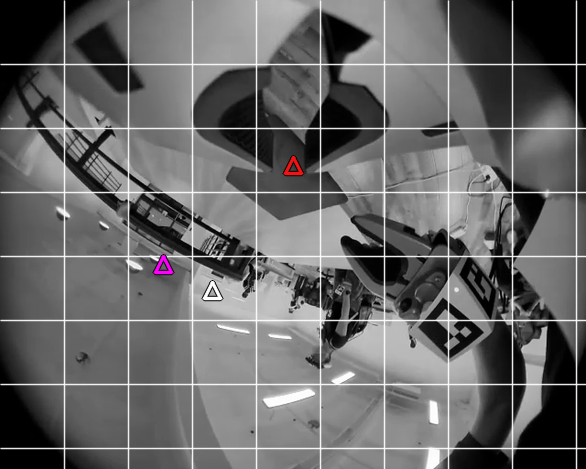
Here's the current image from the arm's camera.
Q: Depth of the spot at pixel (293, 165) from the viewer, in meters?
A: 0.22 m
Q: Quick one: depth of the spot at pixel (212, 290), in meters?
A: 4.67 m
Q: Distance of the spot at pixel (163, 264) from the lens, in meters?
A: 4.43 m
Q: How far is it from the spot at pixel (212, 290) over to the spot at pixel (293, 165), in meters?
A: 5.73 m
